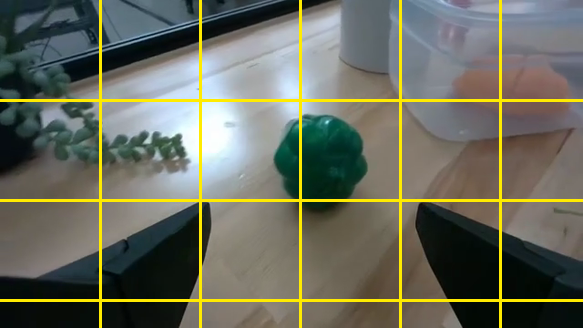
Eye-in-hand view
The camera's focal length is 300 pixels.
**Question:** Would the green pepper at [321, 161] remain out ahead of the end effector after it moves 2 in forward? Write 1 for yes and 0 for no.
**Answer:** 0

